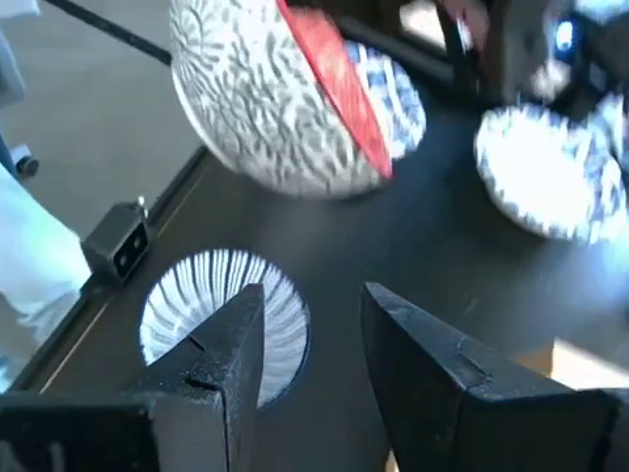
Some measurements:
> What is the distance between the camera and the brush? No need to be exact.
There isn't a brush in this view.
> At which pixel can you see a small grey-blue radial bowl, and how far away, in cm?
[190, 291], 31 centimetres
